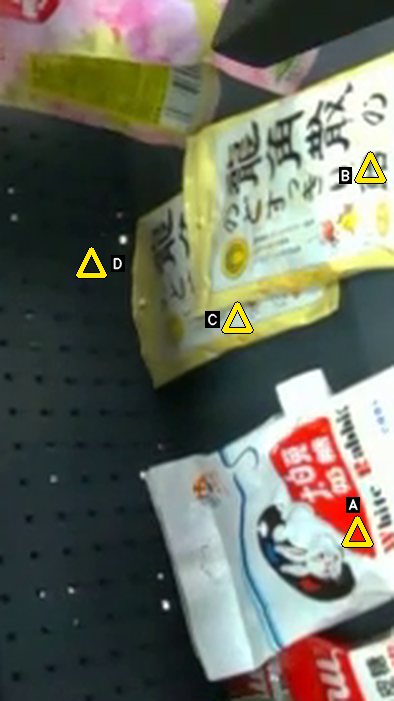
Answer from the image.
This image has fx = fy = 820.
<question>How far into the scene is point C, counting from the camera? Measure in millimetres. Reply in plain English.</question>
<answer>Point C has a depth from the camera of 570 mm.</answer>
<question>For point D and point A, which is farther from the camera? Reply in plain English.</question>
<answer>Of the two, point D and point A, the farther is point D.</answer>
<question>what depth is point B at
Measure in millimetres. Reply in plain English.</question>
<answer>Relative to the camera, point B sits at a depth of 490 mm.</answer>
